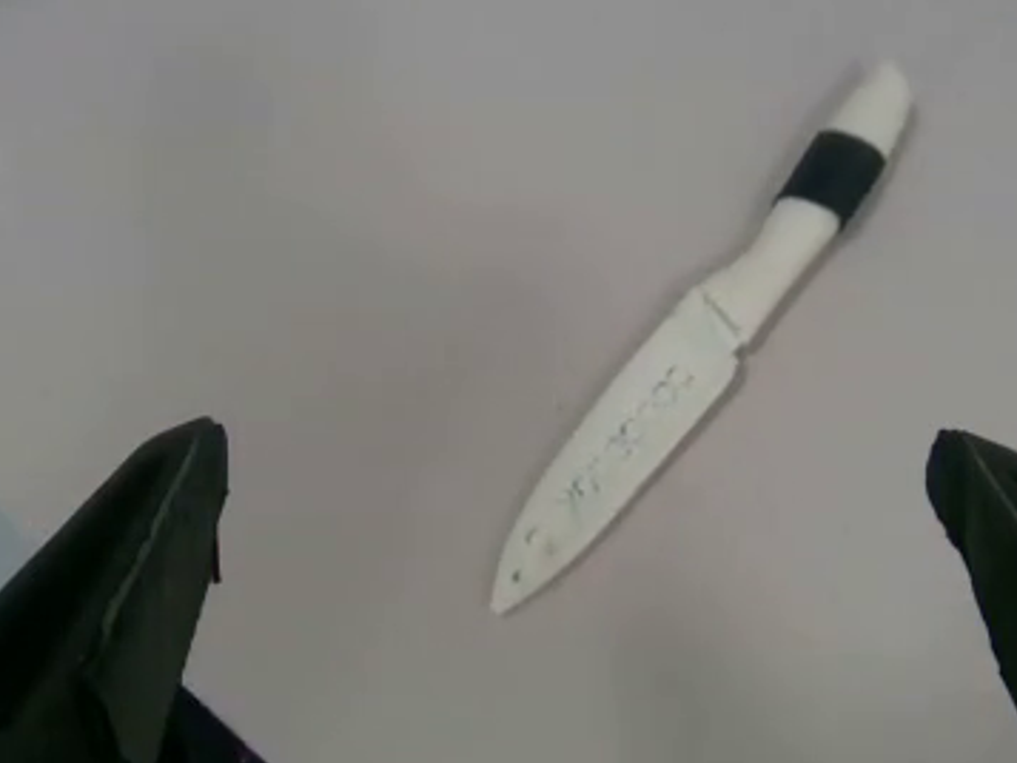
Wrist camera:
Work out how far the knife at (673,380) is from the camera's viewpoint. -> Roughly 12.1 in.
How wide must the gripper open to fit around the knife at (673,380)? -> Roughly 1.1 in.
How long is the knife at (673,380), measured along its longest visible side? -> Roughly 8.9 in.
